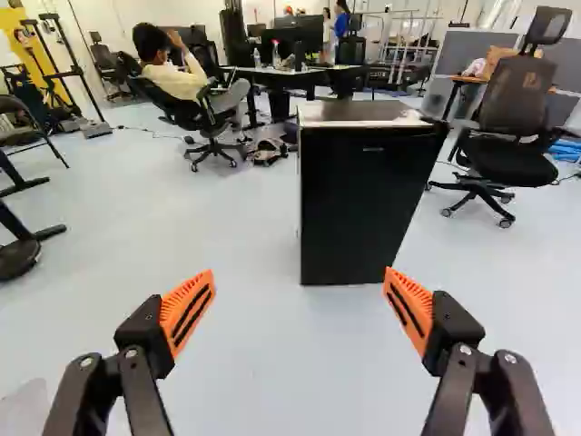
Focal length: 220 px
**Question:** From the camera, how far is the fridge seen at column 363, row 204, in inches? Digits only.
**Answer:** 33.1

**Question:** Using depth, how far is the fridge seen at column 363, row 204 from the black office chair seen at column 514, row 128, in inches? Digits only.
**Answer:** 56.7

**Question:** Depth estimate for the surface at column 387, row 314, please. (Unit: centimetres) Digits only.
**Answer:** 102.5

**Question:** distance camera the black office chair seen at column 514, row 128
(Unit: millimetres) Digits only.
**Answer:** 1407

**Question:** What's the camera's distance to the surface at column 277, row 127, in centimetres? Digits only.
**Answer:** 338.8

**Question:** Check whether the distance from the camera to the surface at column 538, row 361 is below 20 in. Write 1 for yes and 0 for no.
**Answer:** 0

